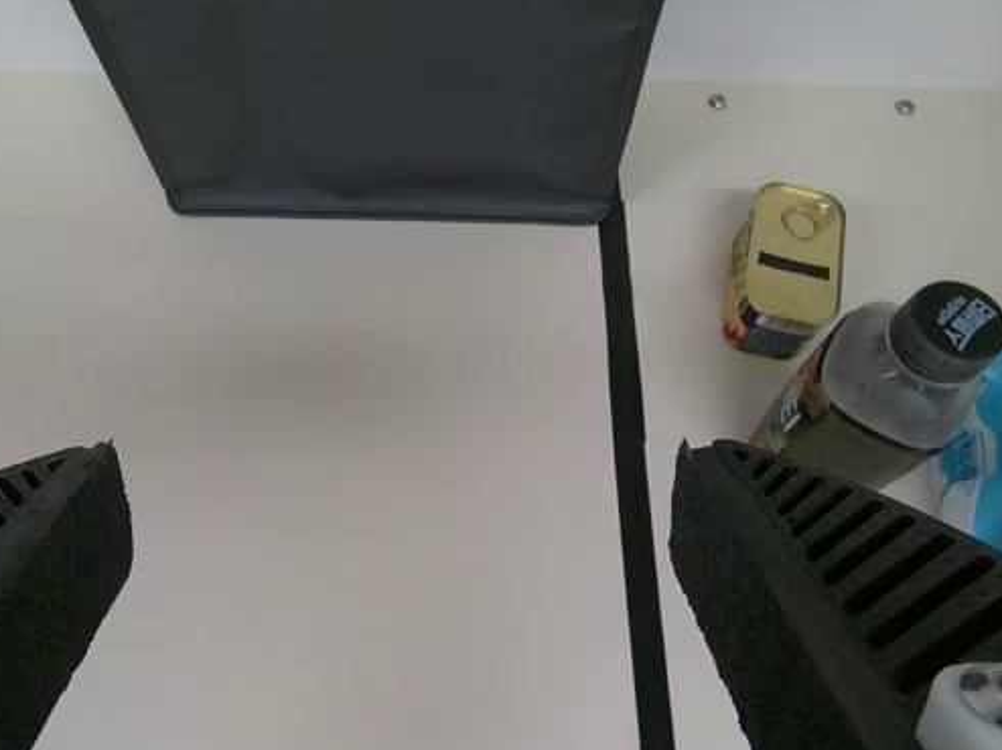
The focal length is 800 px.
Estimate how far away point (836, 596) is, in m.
0.08
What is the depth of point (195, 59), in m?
0.43
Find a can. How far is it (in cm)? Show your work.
Pixel: (788, 252)
Opposite edges: (773, 355), (800, 186)
Apparent size = √((800 - 773)² + (355 - 186)²) = 171 px
Physical size ≈ 10.9 cm
Depth = focal length · physical size / apparent size = 800 · 10.9 / 171 = 51.0 cm
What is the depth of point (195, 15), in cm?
40.7
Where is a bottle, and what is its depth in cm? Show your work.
Pixel: (877, 400)
Opposite edges: (827, 338), (955, 434)
Apparent size = √((955 - 827)² + (434 - 338)²) = 160 px
Physical size ≈ 6.8 cm
Depth = focal length · physical size / apparent size = 800 · 6.8 / 160 = 34.0 cm
